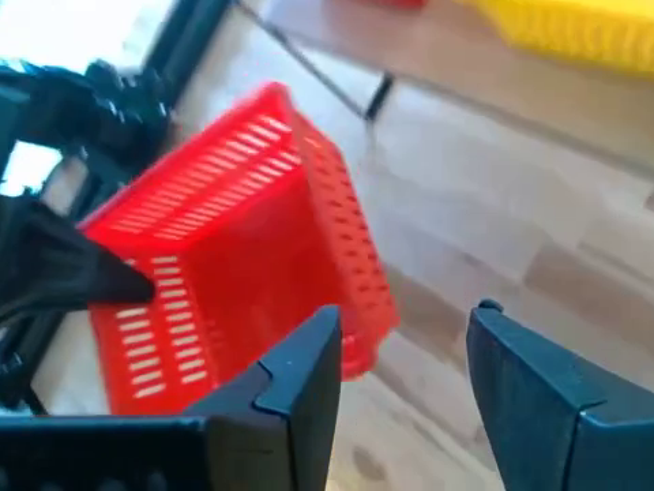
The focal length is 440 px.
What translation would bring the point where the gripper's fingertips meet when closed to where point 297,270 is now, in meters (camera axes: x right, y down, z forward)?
(-0.035, -0.005, 0.137)

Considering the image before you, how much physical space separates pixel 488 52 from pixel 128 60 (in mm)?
590

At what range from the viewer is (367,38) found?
26.8cm

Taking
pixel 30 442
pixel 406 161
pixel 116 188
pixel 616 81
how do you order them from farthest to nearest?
pixel 116 188, pixel 406 161, pixel 616 81, pixel 30 442

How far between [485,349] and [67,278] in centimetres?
20.5

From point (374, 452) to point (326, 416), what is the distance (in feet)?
1.055

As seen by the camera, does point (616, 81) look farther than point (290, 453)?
Yes

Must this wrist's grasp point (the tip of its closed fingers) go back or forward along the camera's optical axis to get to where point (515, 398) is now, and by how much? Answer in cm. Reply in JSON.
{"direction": "back", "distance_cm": 3.1}

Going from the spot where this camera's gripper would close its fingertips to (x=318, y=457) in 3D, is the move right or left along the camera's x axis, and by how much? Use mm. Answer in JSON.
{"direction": "left", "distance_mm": 21}

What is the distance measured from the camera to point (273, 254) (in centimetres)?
25.2

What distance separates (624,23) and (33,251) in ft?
0.853

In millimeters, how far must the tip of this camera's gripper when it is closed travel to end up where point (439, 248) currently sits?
277

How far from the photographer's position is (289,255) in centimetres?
24.7

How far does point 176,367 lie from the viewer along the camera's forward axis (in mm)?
246

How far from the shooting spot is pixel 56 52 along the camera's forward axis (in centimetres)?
77.1

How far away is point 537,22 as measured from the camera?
0.574 ft

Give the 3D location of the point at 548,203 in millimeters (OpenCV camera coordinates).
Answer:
(175, -33, 335)

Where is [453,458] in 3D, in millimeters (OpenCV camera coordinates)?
(99, 167, 336)

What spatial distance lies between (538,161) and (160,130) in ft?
1.494

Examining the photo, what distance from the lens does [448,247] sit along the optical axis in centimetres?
37.0

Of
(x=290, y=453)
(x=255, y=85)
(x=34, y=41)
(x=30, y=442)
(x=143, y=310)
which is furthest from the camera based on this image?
(x=34, y=41)

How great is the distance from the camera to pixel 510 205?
350mm

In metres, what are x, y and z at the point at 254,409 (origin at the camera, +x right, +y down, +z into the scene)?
(-0.010, 0.022, 0.059)

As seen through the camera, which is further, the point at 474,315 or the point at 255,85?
the point at 255,85

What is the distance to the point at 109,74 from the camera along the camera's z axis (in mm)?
641

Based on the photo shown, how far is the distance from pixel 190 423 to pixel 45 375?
711 mm

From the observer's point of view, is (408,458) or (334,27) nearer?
(334,27)
